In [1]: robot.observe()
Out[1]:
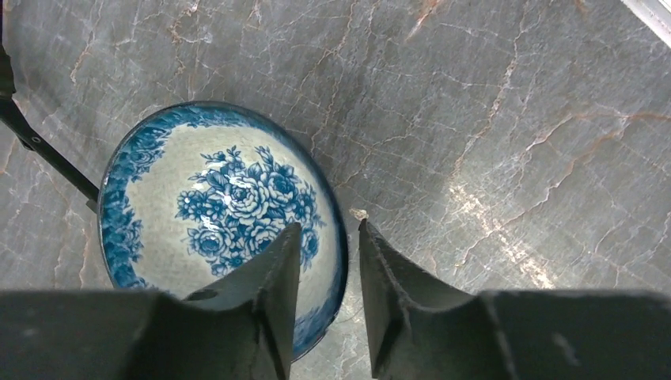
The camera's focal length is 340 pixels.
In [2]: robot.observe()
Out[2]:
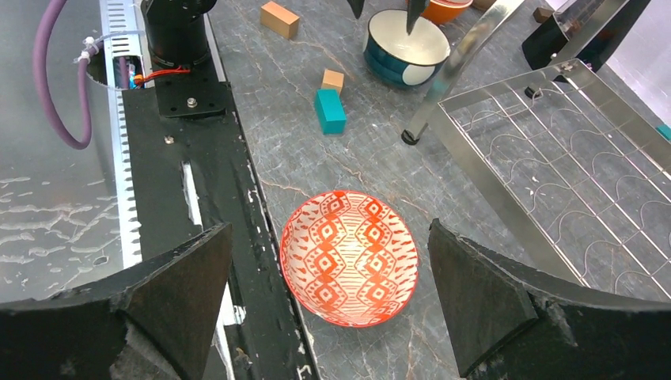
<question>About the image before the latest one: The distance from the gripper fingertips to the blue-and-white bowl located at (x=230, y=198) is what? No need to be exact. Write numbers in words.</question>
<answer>five centimetres</answer>
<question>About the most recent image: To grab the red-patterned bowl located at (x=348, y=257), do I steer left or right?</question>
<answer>right</answer>
